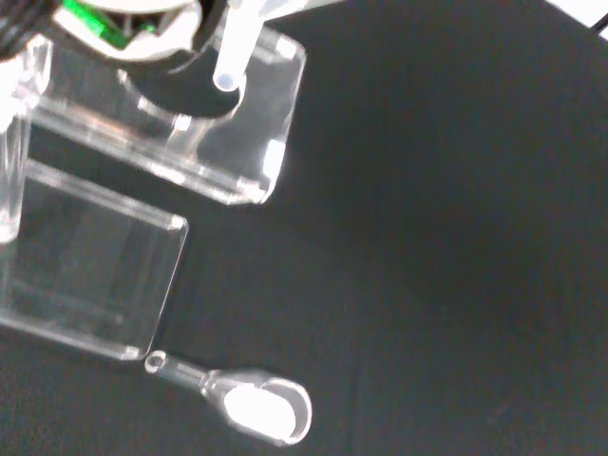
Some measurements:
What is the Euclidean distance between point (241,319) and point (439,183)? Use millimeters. Straight line: 242 mm.
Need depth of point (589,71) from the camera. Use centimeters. About 74.9 cm.
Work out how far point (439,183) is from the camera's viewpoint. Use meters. I'd say 0.530 m.
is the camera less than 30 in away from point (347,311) yep
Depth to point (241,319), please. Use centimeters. I'd estimate 38.4 cm.
